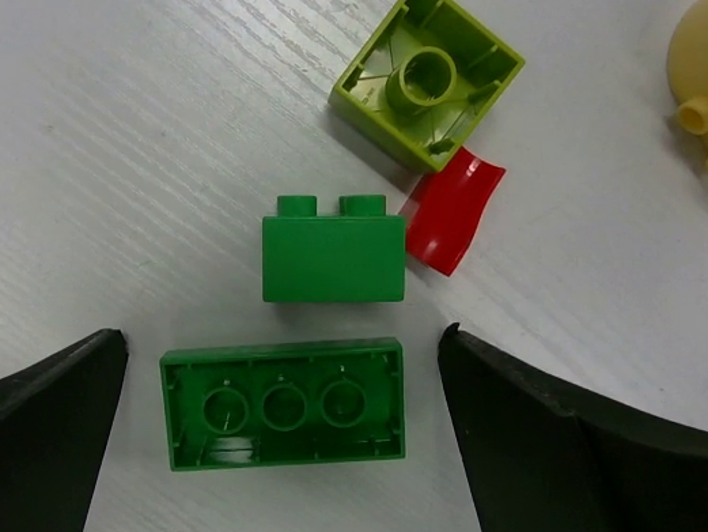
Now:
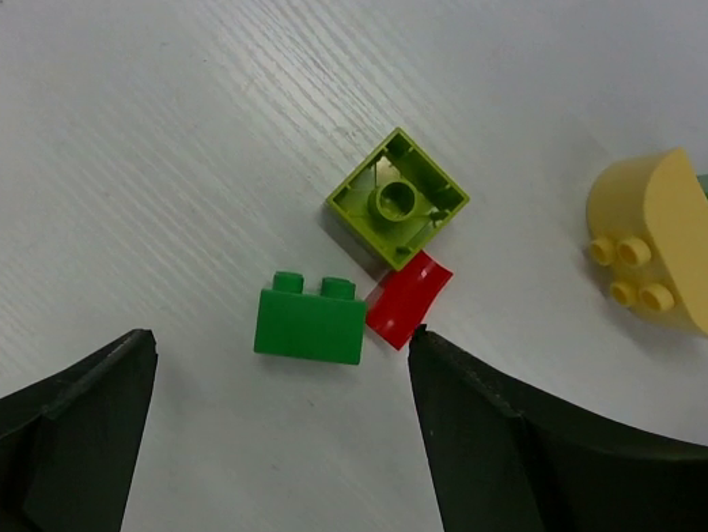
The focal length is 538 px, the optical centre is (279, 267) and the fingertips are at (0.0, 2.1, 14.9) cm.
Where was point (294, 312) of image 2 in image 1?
[310, 244]
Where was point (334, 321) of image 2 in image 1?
[364, 248]
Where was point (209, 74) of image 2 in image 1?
out of view
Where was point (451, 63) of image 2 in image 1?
out of view
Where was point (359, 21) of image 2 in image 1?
out of view
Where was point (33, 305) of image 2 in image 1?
out of view
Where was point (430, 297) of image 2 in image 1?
[479, 204]
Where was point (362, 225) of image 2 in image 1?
[381, 121]
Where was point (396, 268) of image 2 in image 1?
[435, 169]
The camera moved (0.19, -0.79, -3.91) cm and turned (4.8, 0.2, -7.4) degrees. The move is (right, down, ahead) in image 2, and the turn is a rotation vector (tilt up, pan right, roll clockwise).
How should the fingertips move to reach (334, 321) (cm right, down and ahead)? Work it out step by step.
Match in image 1: (364, 248)
Lens distortion: small
With the camera's turn undone = (364, 248) rotated by (-4.8, -0.2, 7.4) degrees = (361, 304)
Disparity in x = 361 - 334 = 27 px
Pixels from centre = 361 - 279 = 82 px
Depth = (focal length * move right - pixels from centre * move ahead) / disparity = (538 * 0.19 - 82 * (-3.91)) / 27 = (102.22 - (-320.62)) / 27 = 422.84 / 27 = 15.7 cm
Right of the camera = (x - centre x) * depth / focal length = (334 - 279) * 15.7 / 538 = 1.6 cm
Down from the camera = (y - centre y) * depth / focal length = (321 - 267) * 15.7 / 538 = 1.6 cm
Offset = (right, down, depth) - fingertips = (1.6, 1.6, 15.7) - (0.0, 2.1, 14.9) = (1.6, -0.5, 0.8) cm
Is that point where the fingertips would close? maybe
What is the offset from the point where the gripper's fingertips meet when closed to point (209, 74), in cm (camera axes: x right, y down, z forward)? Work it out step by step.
Match in image 1: out of view, so can't triangulate
Depth ≈ 18.2 cm
Right of the camera = (x - centre x) * depth / focal length = (209 - 279) * 18.2 / 538 = -2.4 cm
Down from the camera = (y - centre y) * depth / focal length = (74 - 267) * 18.2 / 538 = -6.5 cm
Offset = (right, down, depth) - fingertips = (-2.4, -6.5, 18.2) - (0.0, 2.1, 14.9) = (-2.4, -8.6, 3.3) cm
Is that point where the fingertips would close? no
